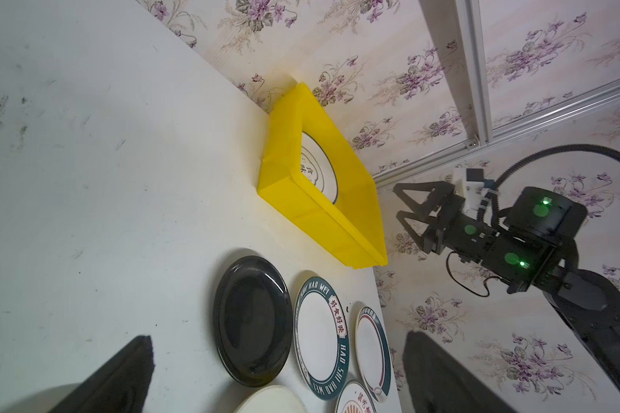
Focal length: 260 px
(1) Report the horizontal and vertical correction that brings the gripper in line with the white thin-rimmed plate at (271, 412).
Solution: left: 0.9 cm, down: 28.3 cm
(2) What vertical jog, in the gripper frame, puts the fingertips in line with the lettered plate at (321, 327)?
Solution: down: 32.0 cm
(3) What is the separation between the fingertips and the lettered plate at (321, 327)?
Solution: 42.3 cm
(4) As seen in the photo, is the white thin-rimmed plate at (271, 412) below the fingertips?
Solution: yes
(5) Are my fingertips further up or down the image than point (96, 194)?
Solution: down
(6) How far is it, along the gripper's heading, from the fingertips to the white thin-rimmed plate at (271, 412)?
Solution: 11.9 cm
